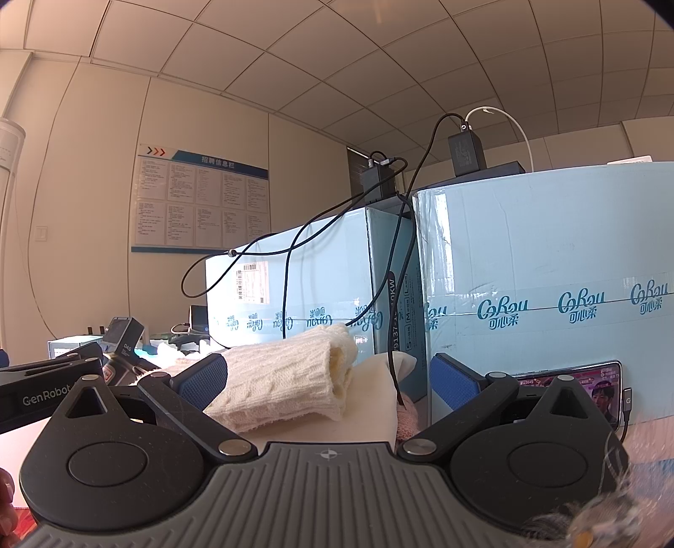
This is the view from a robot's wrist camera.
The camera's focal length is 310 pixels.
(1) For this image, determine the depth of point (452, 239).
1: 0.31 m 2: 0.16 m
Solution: 1
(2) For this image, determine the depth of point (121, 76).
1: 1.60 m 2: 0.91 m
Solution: 1
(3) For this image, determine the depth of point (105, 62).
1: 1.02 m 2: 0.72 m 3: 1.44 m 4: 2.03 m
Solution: 3
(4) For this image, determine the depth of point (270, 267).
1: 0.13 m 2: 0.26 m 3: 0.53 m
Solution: 3
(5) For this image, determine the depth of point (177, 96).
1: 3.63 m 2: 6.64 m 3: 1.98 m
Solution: 3
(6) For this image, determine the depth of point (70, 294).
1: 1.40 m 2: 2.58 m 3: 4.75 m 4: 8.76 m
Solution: 1
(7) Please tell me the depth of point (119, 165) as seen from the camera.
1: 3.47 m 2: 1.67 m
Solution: 2
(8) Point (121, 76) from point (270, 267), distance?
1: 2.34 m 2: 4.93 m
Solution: 1
